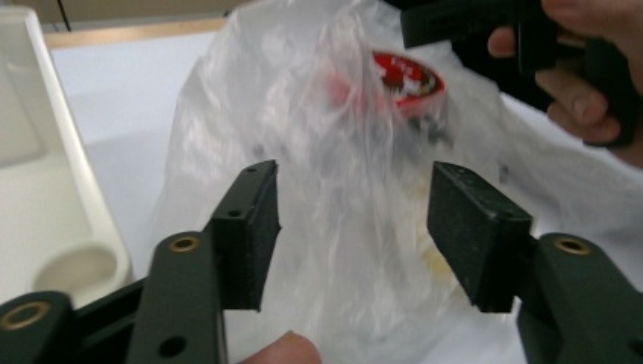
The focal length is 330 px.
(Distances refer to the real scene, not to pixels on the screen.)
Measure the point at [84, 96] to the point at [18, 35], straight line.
Taking depth into account, the point at [84, 96] and the point at [18, 35] are 10.2 cm apart.

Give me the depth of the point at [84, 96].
The point at [84, 96] has a depth from the camera of 26.0 cm.

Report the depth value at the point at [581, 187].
Along the camera's viewing axis, the point at [581, 187] is 24.2 cm out.

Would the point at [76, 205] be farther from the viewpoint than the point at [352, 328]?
yes

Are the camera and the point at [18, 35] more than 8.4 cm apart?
yes

